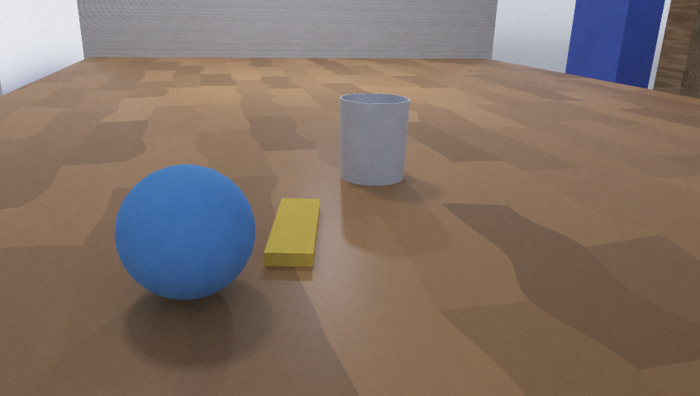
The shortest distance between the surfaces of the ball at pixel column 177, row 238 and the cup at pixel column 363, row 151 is 15.0 cm.
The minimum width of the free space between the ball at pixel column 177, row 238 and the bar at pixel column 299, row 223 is 1.6 cm.
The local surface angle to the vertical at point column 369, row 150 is 2 degrees.
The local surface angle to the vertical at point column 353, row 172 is 2 degrees.
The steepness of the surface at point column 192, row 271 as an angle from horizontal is 77 degrees.
